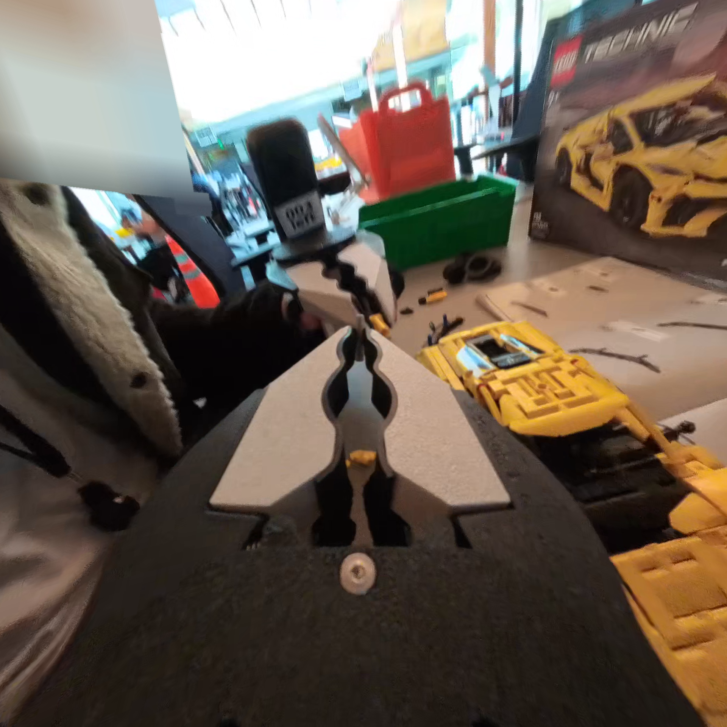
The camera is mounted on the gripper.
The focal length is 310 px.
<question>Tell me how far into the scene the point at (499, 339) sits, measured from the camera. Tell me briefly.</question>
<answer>I'd say 27.2 cm.</answer>
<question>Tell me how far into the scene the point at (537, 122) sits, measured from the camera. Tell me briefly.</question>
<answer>I'd say 107.6 cm.</answer>
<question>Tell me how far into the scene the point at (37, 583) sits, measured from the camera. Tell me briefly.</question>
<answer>I'd say 19.6 cm.</answer>
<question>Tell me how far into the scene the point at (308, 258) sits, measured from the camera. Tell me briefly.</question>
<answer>I'd say 24.0 cm.</answer>
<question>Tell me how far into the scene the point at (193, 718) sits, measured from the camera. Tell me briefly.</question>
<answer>I'd say 3.7 cm.</answer>
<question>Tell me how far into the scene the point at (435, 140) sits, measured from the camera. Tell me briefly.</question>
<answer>I'd say 97.5 cm.</answer>
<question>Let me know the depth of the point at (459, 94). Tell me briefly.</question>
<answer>It's roughly 448.1 cm from the lens.</answer>
